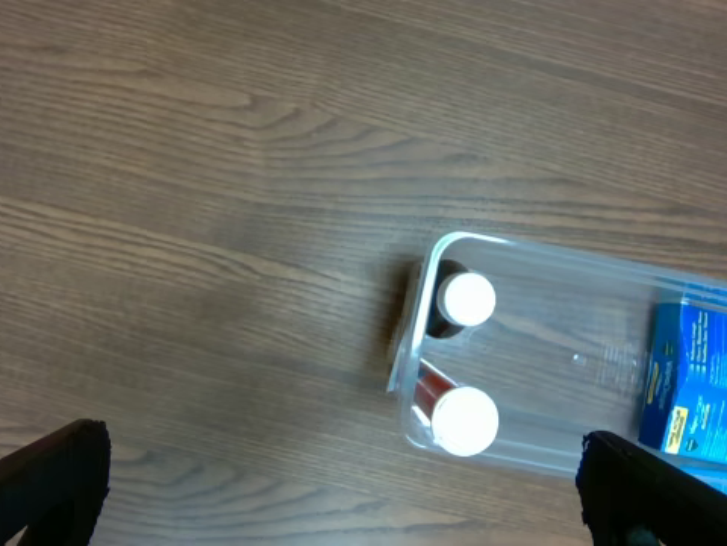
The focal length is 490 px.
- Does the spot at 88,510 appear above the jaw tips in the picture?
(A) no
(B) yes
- A
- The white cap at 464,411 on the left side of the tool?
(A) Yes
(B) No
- B
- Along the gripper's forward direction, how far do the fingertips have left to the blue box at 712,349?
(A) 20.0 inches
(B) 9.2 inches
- B
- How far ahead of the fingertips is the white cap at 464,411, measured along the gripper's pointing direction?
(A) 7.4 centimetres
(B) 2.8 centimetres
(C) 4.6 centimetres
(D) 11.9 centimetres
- D
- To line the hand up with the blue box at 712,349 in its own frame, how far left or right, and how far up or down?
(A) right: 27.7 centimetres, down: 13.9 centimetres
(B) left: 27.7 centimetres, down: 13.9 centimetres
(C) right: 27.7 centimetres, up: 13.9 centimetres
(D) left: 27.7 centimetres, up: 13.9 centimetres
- A
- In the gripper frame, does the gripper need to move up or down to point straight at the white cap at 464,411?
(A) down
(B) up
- A
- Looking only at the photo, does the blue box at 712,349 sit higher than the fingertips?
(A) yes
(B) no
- A
